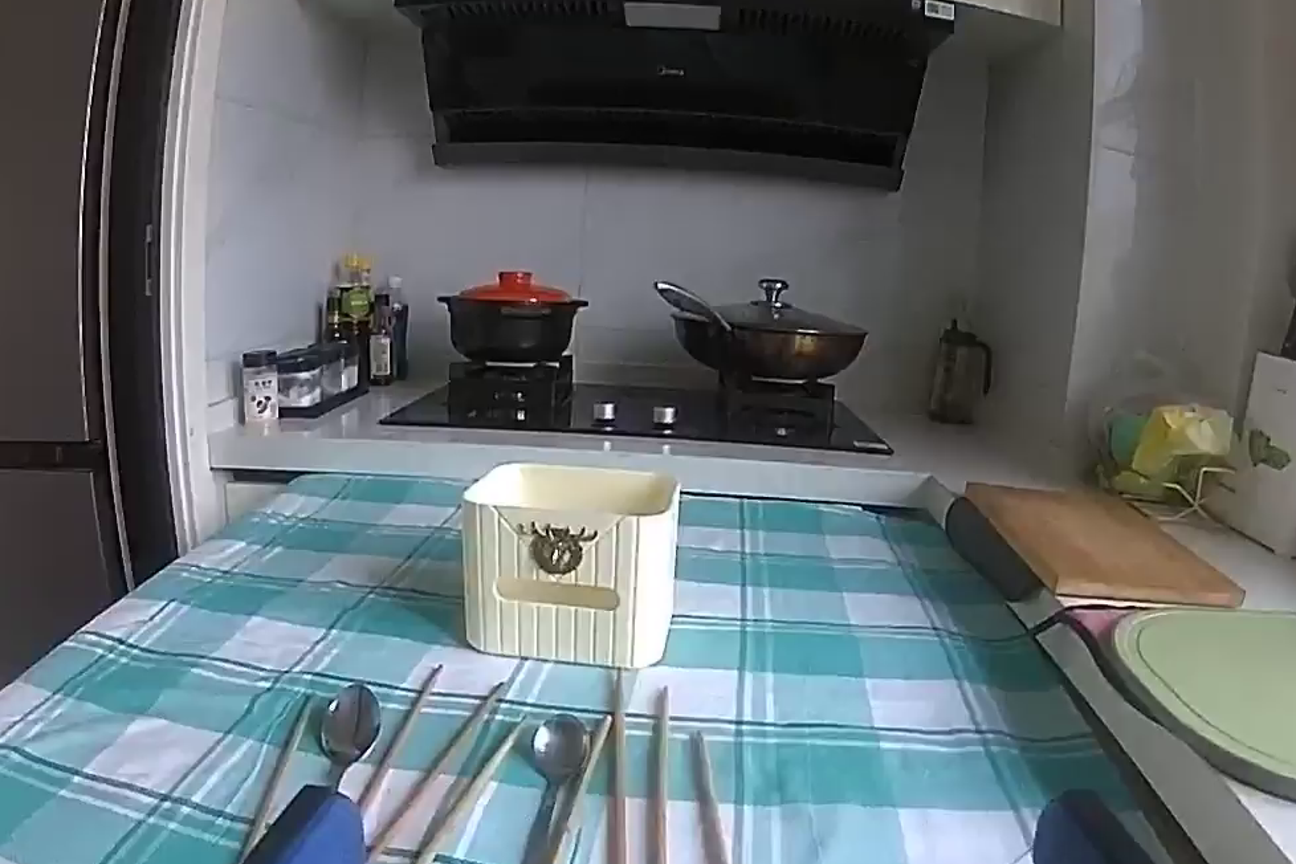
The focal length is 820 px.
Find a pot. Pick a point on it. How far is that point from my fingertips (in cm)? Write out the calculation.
Where the fingertips would meet: pixel (702, 772), depth ≈ 12.9 cm
Pot: pixel (765, 341), depth ≈ 118.5 cm
Forward = object depth − fingertip depth = 118.5 − 12.9 = 105.6 cm
Right of the fingertips ≈ 10.3 cm
Down from the fingertips ≈ -34.5 cm
Straight-line distance = √(forward² + right² + down²) = √(105.6² + 10.3² + (-34.5)²) = 111.6 cm
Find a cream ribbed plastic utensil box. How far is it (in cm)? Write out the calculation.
Location: (566, 557)
Edge pixels: (463, 557), (673, 573)
Span in pixels = √((673 − 463)² + (573 − 557)²) = 211 px
True span ≈ 16.2 cm
Distance = focal length × true span ÷ span in pixels = 820 × 16.2 ÷ 211 = 63.0 cm
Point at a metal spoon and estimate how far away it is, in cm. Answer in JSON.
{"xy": [559, 742], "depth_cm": 49.9}
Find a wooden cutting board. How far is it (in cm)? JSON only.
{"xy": [1081, 538], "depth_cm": 77.2}
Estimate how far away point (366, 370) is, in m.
1.412
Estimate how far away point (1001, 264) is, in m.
1.356
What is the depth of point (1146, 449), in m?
0.952
